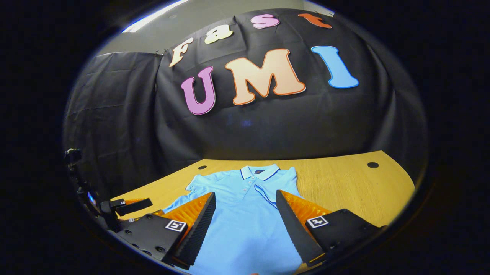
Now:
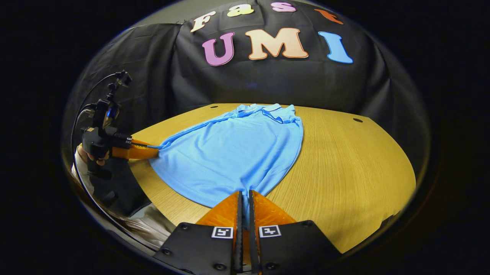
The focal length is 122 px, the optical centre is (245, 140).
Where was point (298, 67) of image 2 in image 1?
[296, 106]
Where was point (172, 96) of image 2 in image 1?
[159, 149]
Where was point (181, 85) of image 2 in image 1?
[167, 137]
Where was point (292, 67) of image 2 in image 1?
[288, 108]
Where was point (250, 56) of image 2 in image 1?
[235, 100]
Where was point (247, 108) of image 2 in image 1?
[238, 176]
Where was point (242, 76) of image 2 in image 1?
[228, 127]
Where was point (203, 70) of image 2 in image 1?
[187, 120]
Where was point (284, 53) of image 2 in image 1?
[275, 90]
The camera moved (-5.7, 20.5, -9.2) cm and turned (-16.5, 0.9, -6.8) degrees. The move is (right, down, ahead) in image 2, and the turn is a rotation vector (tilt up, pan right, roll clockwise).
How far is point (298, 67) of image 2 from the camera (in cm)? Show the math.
Match in image 1: (296, 106)
Lens distortion: too large to triangulate
Depth by eye ≈ 53.5 cm
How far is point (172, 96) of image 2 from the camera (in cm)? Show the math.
Match in image 1: (159, 149)
Lens distortion: too large to triangulate
Depth by eye ≈ 91.3 cm
